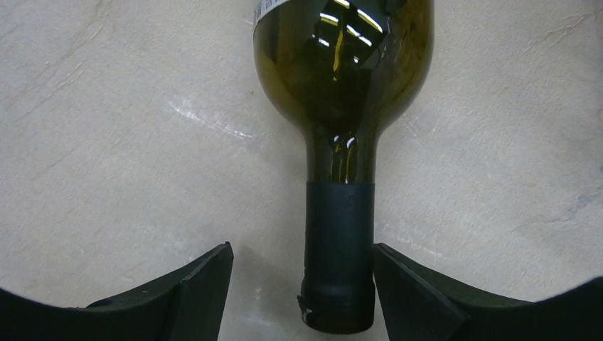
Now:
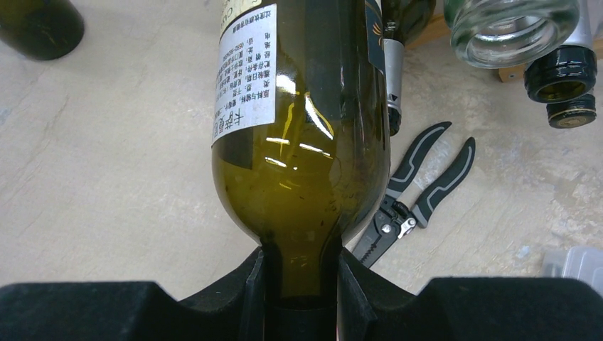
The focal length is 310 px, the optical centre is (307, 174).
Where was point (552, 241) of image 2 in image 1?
out of view
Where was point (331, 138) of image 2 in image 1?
moved
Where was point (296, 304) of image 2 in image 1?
moved
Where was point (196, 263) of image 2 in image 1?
hidden
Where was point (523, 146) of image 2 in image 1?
out of view
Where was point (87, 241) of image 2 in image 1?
[136, 216]
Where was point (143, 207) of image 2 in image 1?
[235, 184]
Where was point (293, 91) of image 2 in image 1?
out of view
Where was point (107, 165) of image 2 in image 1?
[187, 95]
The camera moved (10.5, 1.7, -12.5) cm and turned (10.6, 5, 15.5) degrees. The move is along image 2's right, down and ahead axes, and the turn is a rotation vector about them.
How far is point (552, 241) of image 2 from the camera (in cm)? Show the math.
Match in image 1: out of view, so can't triangulate
Depth ≈ 28.8 cm
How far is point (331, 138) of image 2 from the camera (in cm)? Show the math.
Match in image 1: it moved, so can't triangulate
Depth ≈ 10.3 cm
